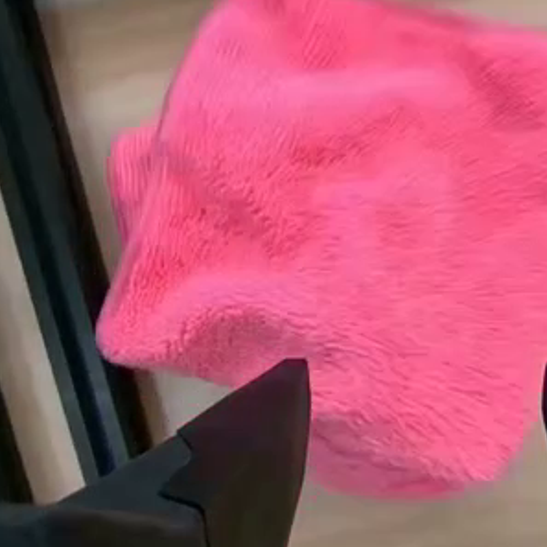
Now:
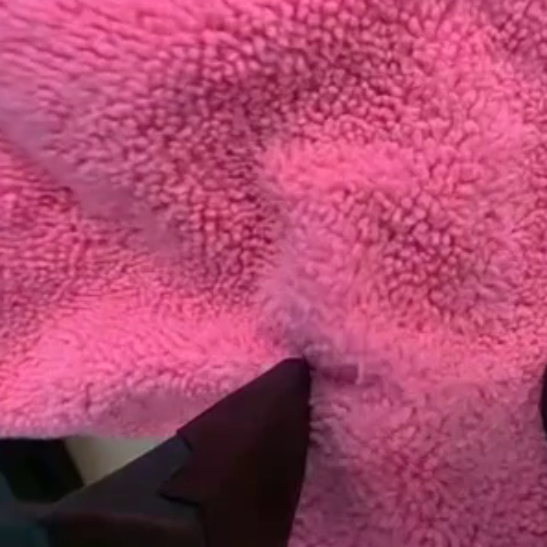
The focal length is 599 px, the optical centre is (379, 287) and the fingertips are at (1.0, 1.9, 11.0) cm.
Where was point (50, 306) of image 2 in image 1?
[174, 278]
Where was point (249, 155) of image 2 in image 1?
[306, 190]
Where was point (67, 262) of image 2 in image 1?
[192, 250]
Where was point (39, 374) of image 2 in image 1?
[159, 315]
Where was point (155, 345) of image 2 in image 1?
[230, 292]
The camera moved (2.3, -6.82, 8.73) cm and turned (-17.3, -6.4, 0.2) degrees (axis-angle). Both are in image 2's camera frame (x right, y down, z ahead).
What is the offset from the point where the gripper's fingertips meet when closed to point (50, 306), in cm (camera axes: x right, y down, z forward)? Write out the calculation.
Same point in image 1: (174, 278)
Lens distortion: small
Corrected for the turn = (174, 278) rotated by (17.3, 6.4, -0.2) degrees = (238, 94)
Disparity in y = 94 - 306 = -212 px
Pixels from centre = 94 - 287 = -193 px
Depth = (focal length * move down - pixels from centre * move ahead) / disparity = (599 * (-6.82) - (-193) * 8.73) / (-212) = (-4085.18 - (-1684.89)) / (-212) = -2400.29 / (-212) = 11.3 cm
Right of the camera = (x - centre x) * depth / focal length = (50 - 379) * 11.3 / 599 = -6.2 cm
Down from the camera = (y - centre y) * depth / focal length = (306 - 287) * 11.3 / 599 = 0.4 cm
Offset = (right, down, depth) - fingertips = (-6.2, 0.4, 11.3) - (1.0, 1.9, 11.0) = (-7.2, -1.5, 0.3) cm
If I closed now, would that point be between the fingertips? no
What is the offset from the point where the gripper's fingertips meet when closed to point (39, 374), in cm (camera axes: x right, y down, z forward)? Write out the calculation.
Same point in image 1: (159, 315)
Lens distortion: small
Corrected for the turn = (159, 315) rotated by (17.3, 6.4, -0.2) degrees = (227, 133)
Disparity in y = 133 - 374 = -241 px
Pixels from centre = 133 - 287 = -154 px
Depth = (focal length * move down - pixels from centre * move ahead) / disparity = (599 * (-6.82) - (-154) * 8.73) / (-241) = (-4085.18 - (-1344.42)) / (-241) = -2740.76 / (-241) = 11.4 cm
Right of the camera = (x - centre x) * depth / focal length = (39 - 379) * 11.4 / 599 = -6.5 cm
Down from the camera = (y - centre y) * depth / focal length = (374 - 287) * 11.4 / 599 = 1.7 cm
Offset = (right, down, depth) - fingertips = (-6.5, 1.7, 11.4) - (1.0, 1.9, 11.0) = (-7.5, -0.2, 0.4) cm
If I closed now, would that point be between the fingertips? no
